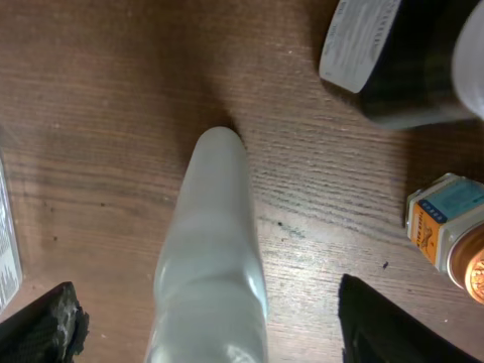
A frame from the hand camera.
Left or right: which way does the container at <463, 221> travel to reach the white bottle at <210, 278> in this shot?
left

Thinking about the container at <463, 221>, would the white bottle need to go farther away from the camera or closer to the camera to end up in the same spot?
farther

